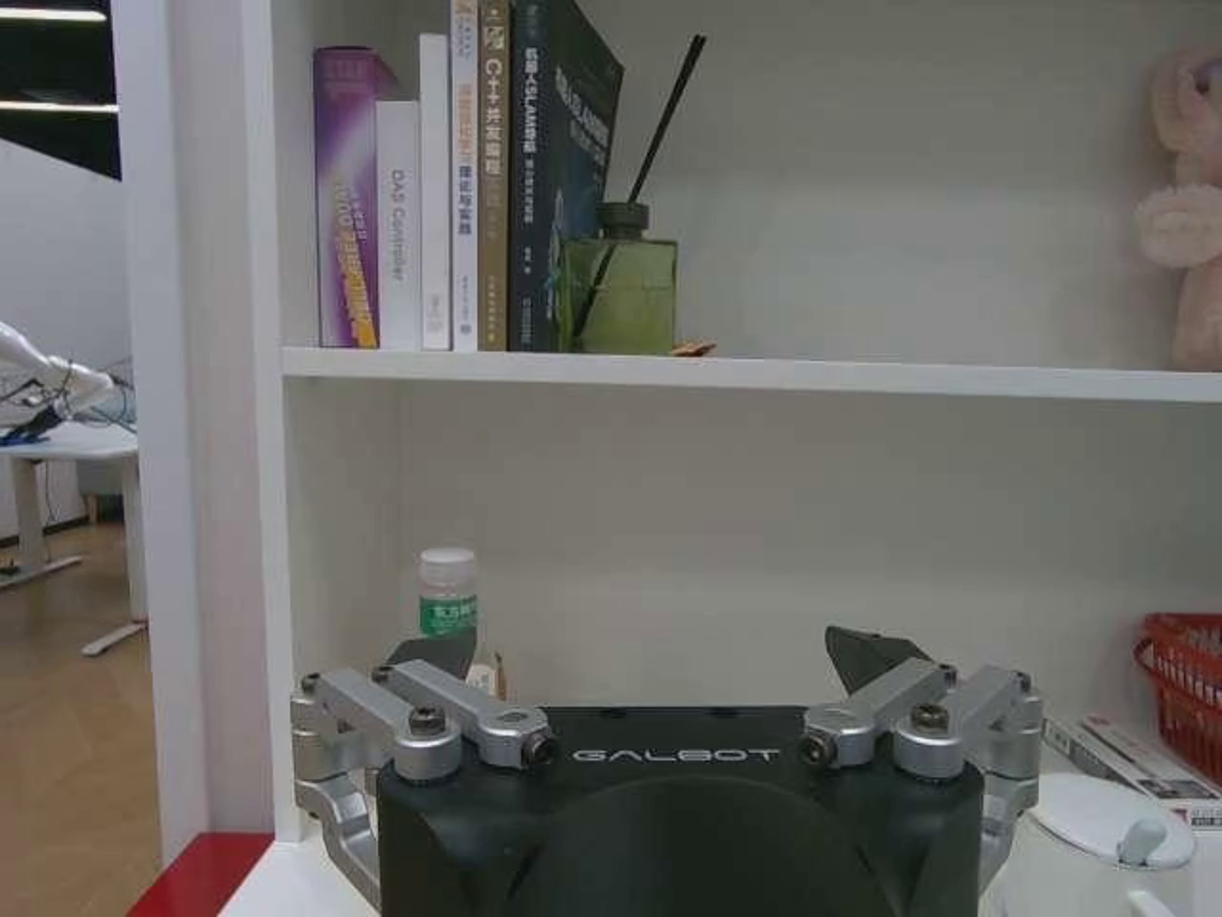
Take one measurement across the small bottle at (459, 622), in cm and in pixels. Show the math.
Physical span ≈ 4.1 cm
Edge pixels: (423, 630), (481, 618)
Span in pixels = √((481 − 423)² + (630 − 618)²) = 59 px
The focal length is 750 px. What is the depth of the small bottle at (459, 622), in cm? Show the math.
Distance = focal length × physical span / span in pixels = 750 × 4.1 / 59 = 52.1 cm
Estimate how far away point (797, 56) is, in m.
0.67
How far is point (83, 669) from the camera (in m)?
2.54
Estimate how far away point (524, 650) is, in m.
0.75
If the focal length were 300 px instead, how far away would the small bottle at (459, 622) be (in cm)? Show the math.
Distance = focal length × physical span / span in pixels = 300 × 4.1 / 59 = 20.8 cm
